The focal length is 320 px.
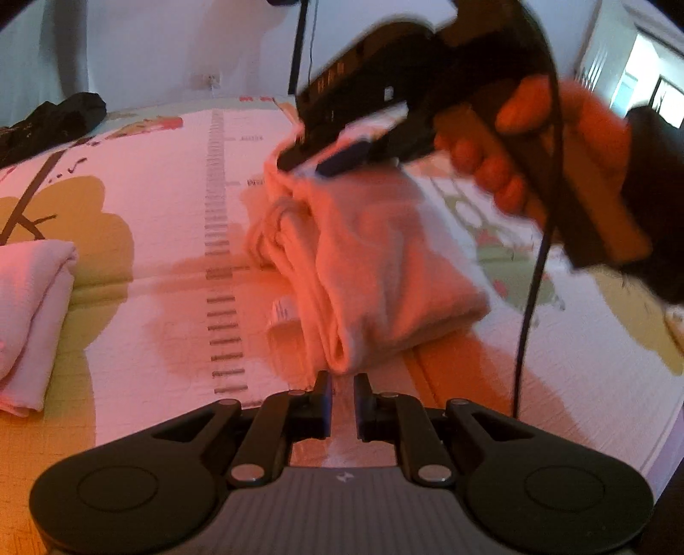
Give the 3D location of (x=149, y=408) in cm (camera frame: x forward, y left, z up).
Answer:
(14.7, 10.7, -6.0)

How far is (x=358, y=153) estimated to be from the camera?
8.64 inches

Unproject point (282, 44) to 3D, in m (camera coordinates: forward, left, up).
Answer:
(1.141, 0.283, 1.225)

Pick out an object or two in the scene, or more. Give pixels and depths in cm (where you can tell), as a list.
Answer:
- pale folded garment (376,256)
- black cable (530,299)
- black garment (51,124)
- dark pole (300,42): 102.9 cm
- printed mat (150,265): 21.0 cm

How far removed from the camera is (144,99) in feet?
3.602

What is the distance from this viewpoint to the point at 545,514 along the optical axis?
0.133 ft

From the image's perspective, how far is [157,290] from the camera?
0.198 metres

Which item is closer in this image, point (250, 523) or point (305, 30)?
point (250, 523)

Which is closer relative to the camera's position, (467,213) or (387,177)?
(387,177)

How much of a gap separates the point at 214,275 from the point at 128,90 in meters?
1.575

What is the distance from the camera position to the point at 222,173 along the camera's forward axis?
11.75 inches

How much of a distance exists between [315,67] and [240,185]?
136.9 centimetres

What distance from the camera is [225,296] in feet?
0.684

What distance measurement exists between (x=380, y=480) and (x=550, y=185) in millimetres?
138

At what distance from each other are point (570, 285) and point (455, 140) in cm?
27.2

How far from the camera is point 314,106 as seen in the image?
147 millimetres

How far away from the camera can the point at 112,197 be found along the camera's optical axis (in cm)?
24.6

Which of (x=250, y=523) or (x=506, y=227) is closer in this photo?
(x=250, y=523)
